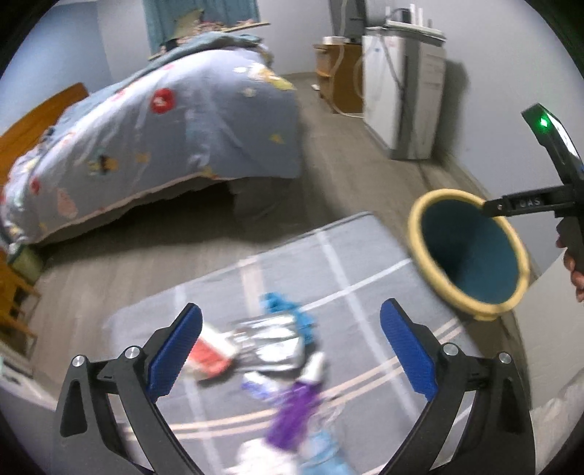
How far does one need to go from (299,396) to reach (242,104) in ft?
1.881

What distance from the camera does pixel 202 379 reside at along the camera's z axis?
0.238m

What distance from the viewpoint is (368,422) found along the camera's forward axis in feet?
0.609

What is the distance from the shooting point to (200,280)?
1.105ft

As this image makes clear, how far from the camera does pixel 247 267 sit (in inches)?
13.50

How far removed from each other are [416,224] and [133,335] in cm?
49.3

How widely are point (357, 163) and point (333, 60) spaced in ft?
2.617

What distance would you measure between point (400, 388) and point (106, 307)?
866mm

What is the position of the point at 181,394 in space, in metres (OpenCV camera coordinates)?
(-0.149, 0.207, 0.224)

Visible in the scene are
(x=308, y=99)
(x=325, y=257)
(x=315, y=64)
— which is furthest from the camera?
(x=315, y=64)

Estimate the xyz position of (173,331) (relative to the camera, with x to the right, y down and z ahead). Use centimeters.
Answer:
(-5.0, 3.8, 8.0)

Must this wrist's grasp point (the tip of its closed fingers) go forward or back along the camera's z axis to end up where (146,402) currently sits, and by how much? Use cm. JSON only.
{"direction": "back", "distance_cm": 8.9}

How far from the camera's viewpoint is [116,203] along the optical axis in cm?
61.7

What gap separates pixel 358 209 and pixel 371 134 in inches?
23.59

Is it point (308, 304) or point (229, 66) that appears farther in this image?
point (229, 66)

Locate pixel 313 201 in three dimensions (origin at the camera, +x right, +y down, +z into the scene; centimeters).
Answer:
(7.5, -13.7, 76.7)

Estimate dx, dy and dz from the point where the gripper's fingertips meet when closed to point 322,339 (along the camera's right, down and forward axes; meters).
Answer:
(0.038, 0.090, 0.133)

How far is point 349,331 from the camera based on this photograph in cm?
26.5

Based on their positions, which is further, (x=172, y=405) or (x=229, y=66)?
(x=229, y=66)

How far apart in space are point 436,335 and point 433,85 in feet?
3.032

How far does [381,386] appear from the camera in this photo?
0.696ft

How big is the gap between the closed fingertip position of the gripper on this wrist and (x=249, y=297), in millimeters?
197

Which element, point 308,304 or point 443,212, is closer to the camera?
point 308,304

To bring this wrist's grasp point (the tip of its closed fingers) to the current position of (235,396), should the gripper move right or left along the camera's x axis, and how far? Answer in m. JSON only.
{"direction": "left", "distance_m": 0.070}

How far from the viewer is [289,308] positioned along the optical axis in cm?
26.6

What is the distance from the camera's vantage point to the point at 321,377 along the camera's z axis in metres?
0.233

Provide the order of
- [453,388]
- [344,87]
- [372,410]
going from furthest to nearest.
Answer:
[344,87] > [372,410] > [453,388]
